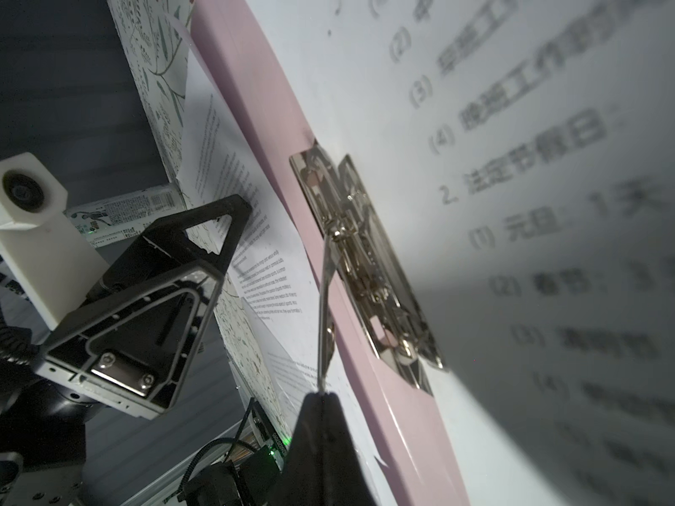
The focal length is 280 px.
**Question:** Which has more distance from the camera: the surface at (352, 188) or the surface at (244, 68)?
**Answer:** The surface at (244, 68).

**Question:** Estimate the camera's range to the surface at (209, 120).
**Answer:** 191 millimeters.

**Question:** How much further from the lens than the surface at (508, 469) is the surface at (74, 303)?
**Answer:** 76 millimeters.

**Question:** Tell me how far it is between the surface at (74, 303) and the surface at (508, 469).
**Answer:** 220 millimeters.

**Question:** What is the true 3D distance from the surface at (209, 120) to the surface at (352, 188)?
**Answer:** 152 millimeters.

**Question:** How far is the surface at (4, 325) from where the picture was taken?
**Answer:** 152 millimeters.

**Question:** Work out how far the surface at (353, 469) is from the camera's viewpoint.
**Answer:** 64 millimeters.

